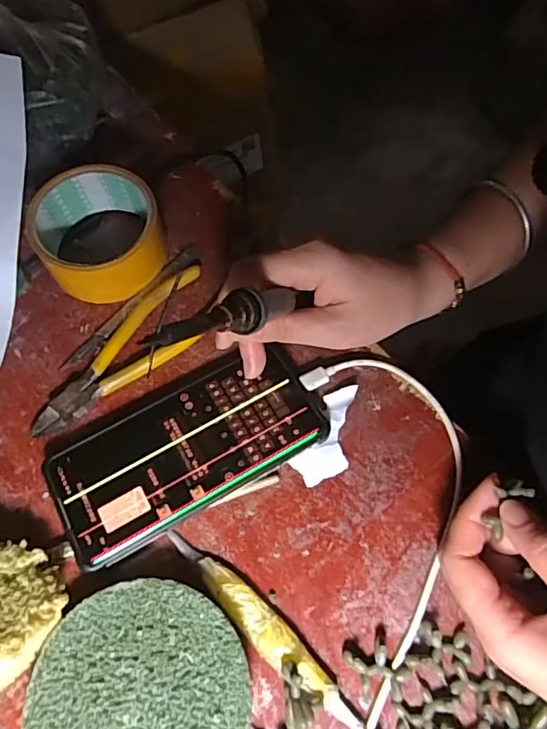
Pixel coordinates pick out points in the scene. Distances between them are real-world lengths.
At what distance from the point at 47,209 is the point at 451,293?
0.285 meters

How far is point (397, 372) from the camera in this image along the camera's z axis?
351 millimetres

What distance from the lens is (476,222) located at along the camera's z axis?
0.354 metres

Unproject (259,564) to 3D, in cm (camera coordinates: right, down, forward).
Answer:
(-0.8, 11.6, 30.9)

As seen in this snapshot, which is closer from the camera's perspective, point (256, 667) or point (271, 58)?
point (256, 667)

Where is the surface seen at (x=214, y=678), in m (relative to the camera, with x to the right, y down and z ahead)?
(-0.029, 0.155, 0.264)

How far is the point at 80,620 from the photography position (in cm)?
27.7

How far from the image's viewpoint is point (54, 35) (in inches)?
16.48

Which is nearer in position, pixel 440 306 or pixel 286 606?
pixel 286 606

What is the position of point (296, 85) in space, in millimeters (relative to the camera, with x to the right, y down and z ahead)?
(68, -815, 1559)

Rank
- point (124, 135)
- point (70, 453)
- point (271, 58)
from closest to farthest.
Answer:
point (70, 453) → point (124, 135) → point (271, 58)

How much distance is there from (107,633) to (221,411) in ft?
0.445

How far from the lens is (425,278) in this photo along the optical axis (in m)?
0.332

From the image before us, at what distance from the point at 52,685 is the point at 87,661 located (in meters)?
0.019

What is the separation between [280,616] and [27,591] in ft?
0.435

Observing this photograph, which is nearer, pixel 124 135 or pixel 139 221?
pixel 139 221

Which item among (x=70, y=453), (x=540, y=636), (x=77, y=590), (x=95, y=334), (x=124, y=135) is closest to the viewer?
(x=540, y=636)

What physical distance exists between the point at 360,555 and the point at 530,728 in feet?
0.367

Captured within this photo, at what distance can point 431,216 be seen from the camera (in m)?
1.257

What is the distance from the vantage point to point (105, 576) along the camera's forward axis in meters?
0.293

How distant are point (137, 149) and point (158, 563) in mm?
332

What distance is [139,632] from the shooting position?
274mm

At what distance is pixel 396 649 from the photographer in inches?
11.30
